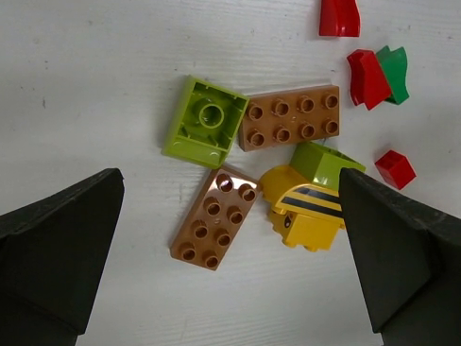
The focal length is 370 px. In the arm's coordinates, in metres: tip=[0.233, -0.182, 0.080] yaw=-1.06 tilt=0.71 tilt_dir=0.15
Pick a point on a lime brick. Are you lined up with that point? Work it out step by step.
Lime brick: pixel (205, 120)
Where the gripper would land if it went straight down: (203, 146)
Error right in the image ≈ 0.002 m
Error up in the image ≈ 0.012 m
Image right, in the arm's axes = (cos(yaw), sin(yaw)) = (cos(-1.06), sin(-1.06)) = (0.489, -0.872)
Image up, in the arm's axes = (-sin(yaw), cos(yaw)) = (0.872, 0.489)
Move = error right · image right + error up · image up = 0.002 · (0.489, -0.872) + 0.012 · (0.872, 0.489) = (0.011, 0.004) m
Target = tip + move = (0.233, -0.182) + (0.011, 0.004) = (0.244, -0.178) m
Length of the move = √(0.011² + 0.004²) = 0.012 m
Lined up (within 0.02 m)? 0.012 < 0.02, so yes
